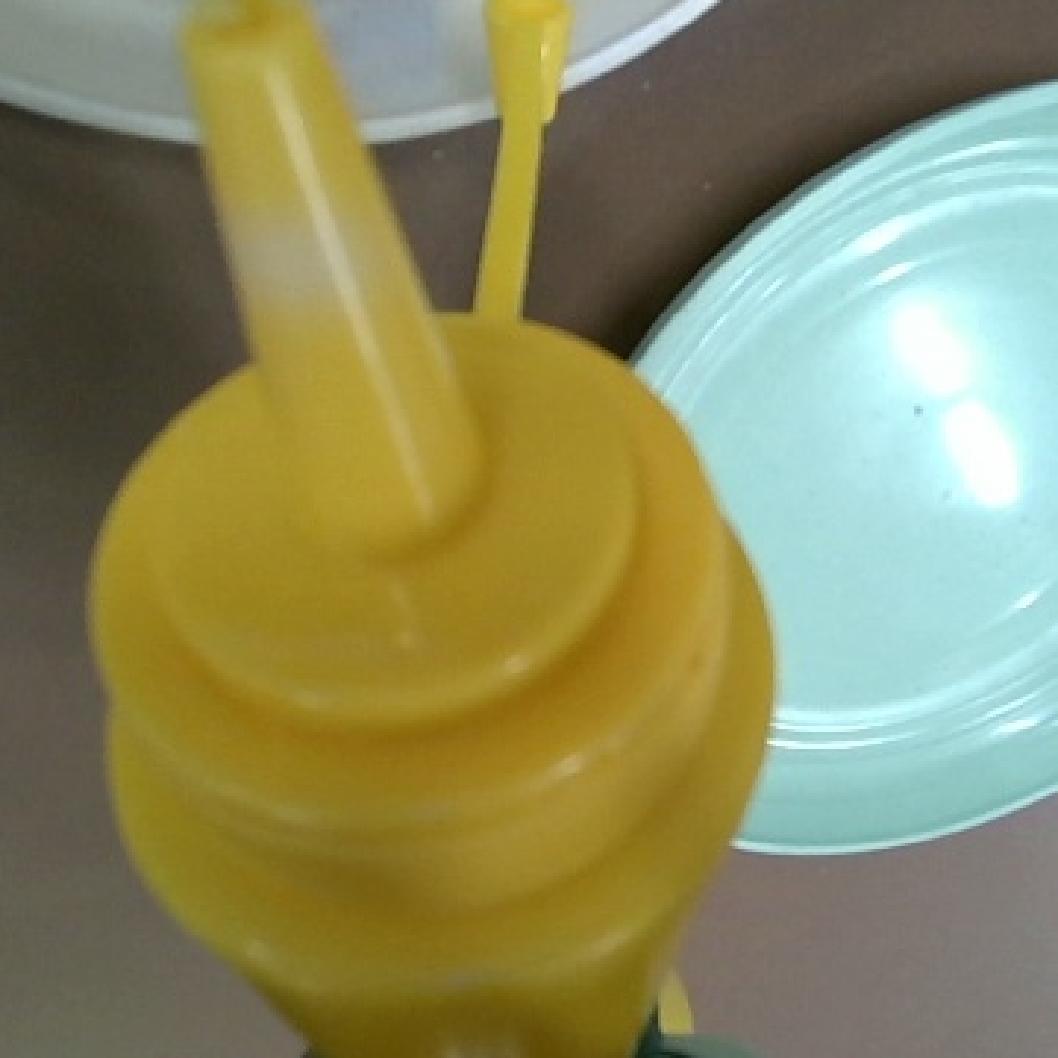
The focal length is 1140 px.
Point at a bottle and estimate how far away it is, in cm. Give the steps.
Position in the image: (436, 648)
Edges: (127, 845), (639, 382)
Apparent size = √((639 − 127)² + (845 − 382)²) = 690 px
Real size ≈ 5.0 cm
Depth = focal length × real size / apparent size = 1140 × 5.0 / 690 = 8.3 cm
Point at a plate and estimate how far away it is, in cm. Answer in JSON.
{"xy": [1044, 395], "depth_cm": 25.3}
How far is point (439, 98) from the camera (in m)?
0.160
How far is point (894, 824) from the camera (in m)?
0.309
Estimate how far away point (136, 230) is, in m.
0.185
